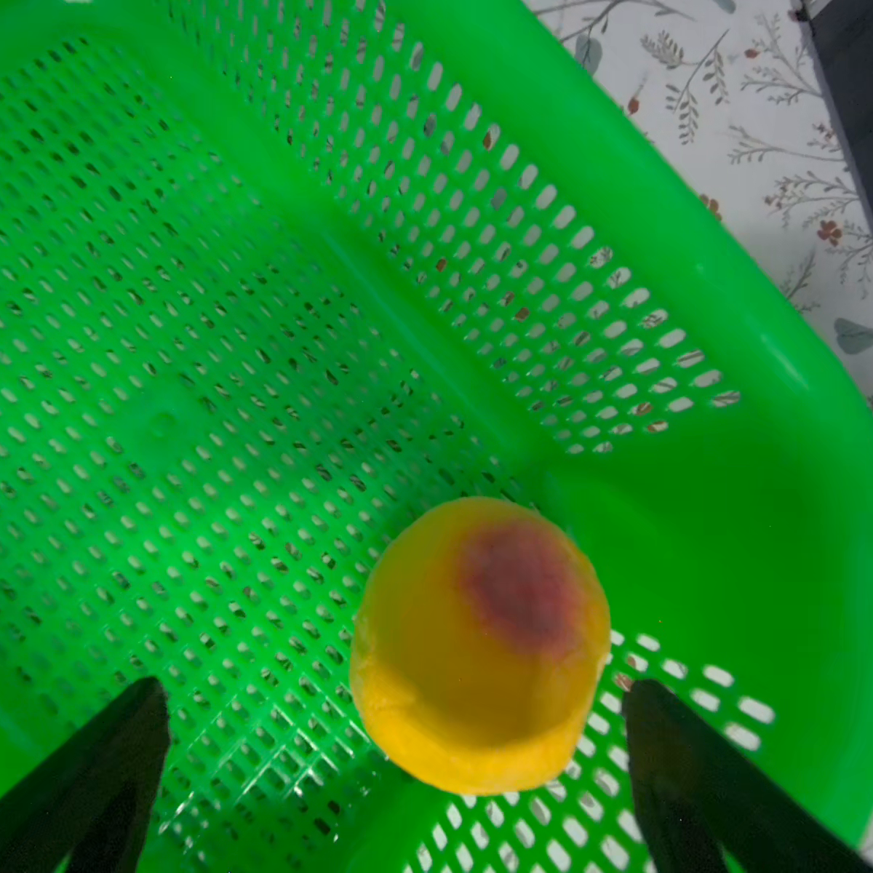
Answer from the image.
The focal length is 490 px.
Should the TCP slide left or right to align with the peach at pixel <482, 650>? Format: JSON
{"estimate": "right"}
Tool tip moves 3.7 centimeters along its heading. Still short of the peach at pixel <482, 650> afterwards? Format: JSON
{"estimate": false}
